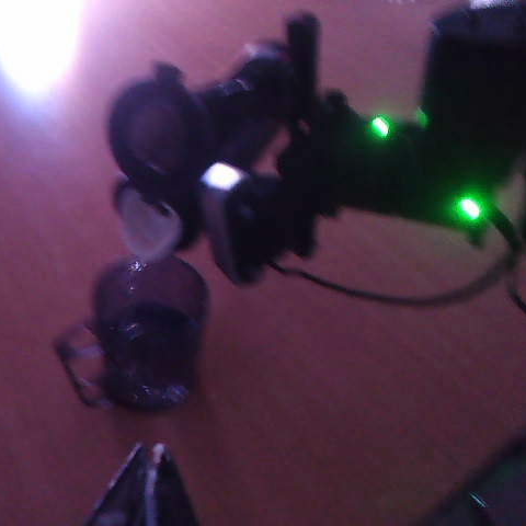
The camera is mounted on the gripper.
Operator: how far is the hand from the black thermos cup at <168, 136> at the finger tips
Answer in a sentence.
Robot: The gap from the gripper tips to the black thermos cup at <168, 136> is around 16.0 centimetres.
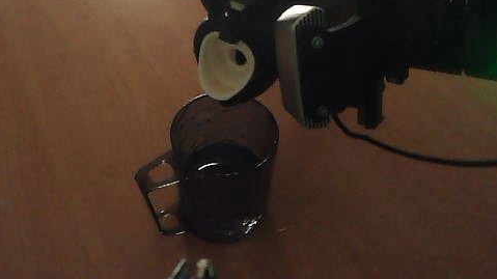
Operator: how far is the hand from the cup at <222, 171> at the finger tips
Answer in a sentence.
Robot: The gap from the gripper tips to the cup at <222, 171> is around 10.0 centimetres.
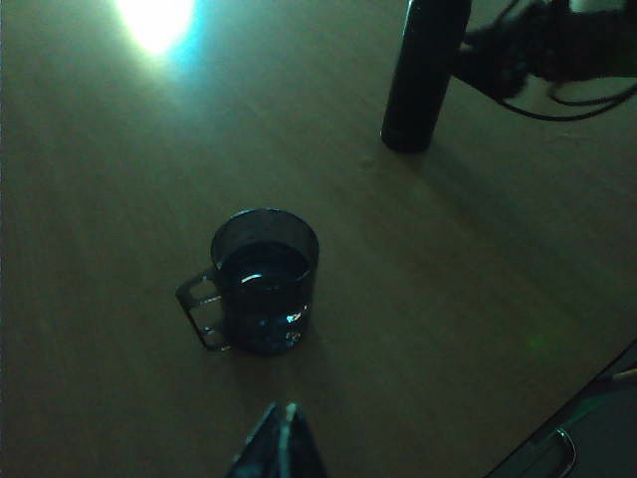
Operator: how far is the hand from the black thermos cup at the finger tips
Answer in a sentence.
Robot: The gap from the gripper tips to the black thermos cup is around 39.2 centimetres.
